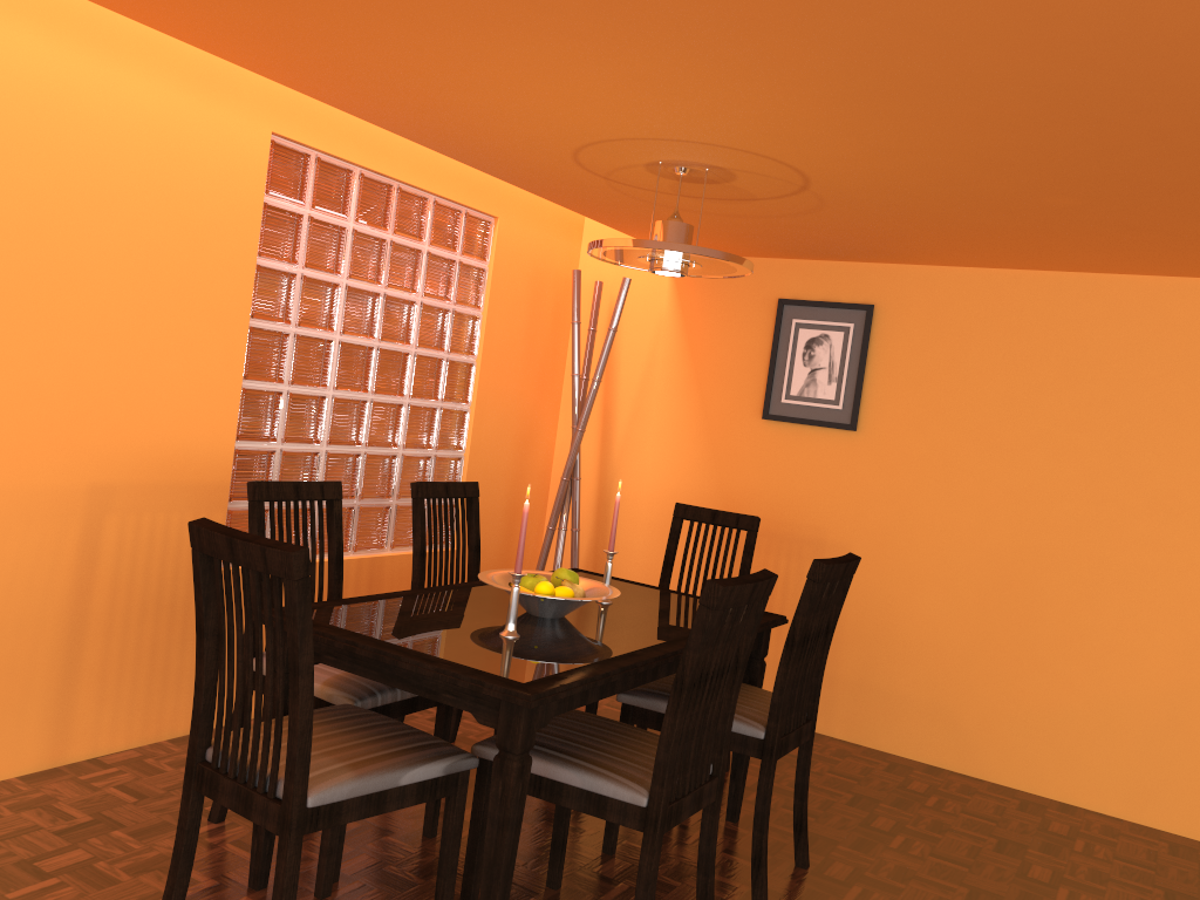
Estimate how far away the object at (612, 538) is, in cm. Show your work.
Opposite edges: (620, 480), (609, 585)
Physical span ≈ 27.4 cm
Span in the image = √((620 - 609)² + (585 - 480)²) = 106 px
Focal length ≈ 1040 px
Distance = focal length × physical span / span in the image = 1040 × 27.4 / 106 = 268.8 cm
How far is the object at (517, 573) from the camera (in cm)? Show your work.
Opposite edges: (528, 486), (513, 646)
Physical span ≈ 33.5 cm
Span in the image = √((528 - 513)² + (646 - 486)²) = 161 px
Distance = focal length × physical span / span in the image = 1040 × 33.5 / 161 = 216.4 cm
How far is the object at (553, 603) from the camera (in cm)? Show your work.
Opposite edges: (481, 581), (616, 587)
Physical span ≈ 31.7 cm
Span in the image = √((616 - 481)² + (587 - 581)²) = 135 px
Distance = focal length × physical span / span in the image = 1040 × 31.7 / 135 = 244.2 cm
